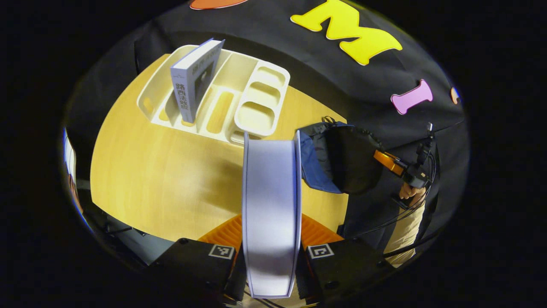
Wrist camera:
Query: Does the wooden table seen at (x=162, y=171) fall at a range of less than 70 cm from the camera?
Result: Yep.
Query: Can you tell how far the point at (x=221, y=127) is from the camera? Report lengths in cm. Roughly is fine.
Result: Depth: 39 cm.
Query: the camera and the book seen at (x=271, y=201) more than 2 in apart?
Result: Yep.
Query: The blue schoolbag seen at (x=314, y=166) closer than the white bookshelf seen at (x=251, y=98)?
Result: Nope.
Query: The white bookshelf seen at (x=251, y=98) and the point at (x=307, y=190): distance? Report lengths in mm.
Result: roughly 419 mm
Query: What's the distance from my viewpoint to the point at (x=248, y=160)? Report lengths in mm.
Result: Somewhere near 98 mm.
